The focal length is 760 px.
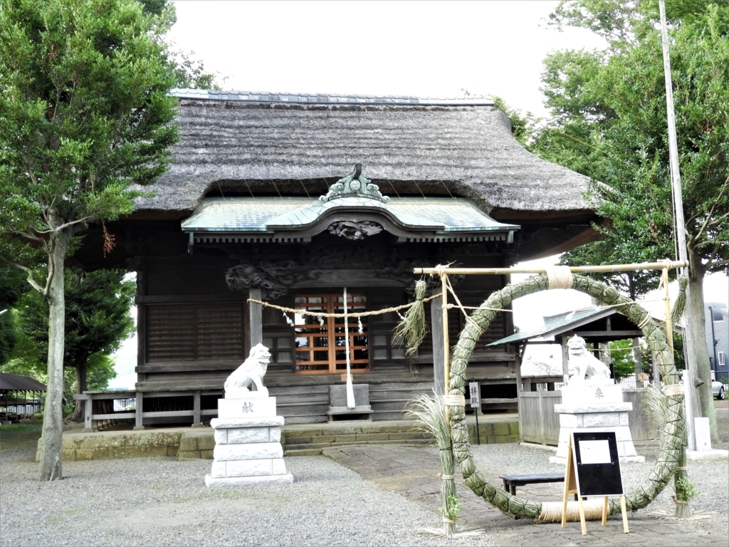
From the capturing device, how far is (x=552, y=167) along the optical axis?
15.7m

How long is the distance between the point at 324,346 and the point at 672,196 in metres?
7.12

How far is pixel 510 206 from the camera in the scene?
14109mm

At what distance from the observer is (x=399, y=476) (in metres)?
9.30

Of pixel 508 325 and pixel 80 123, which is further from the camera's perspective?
pixel 508 325

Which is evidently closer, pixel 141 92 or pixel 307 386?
pixel 141 92

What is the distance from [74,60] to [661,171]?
352 inches

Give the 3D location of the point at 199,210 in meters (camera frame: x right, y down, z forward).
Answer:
(-2.97, -1.13, 13.59)

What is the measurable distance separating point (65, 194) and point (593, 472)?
7.95 m

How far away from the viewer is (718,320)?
37.7 metres

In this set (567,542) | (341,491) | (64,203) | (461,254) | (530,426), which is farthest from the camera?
(461,254)

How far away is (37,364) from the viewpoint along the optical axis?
26.4 m

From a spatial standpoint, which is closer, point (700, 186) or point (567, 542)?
point (567, 542)

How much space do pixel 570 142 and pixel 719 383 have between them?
37.7 feet

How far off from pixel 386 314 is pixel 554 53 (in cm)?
1361

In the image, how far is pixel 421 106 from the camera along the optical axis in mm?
18562

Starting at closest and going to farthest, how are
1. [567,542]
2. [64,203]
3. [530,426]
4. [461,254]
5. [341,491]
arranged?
[567,542], [341,491], [64,203], [530,426], [461,254]

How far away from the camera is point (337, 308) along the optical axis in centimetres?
1523

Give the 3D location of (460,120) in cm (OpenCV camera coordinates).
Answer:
(232, -367, 1812)

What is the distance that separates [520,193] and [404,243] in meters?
2.55

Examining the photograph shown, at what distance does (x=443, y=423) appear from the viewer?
637 centimetres

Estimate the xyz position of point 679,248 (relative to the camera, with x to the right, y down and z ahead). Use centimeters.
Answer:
(453, -36, 1085)

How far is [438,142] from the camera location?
16.5m
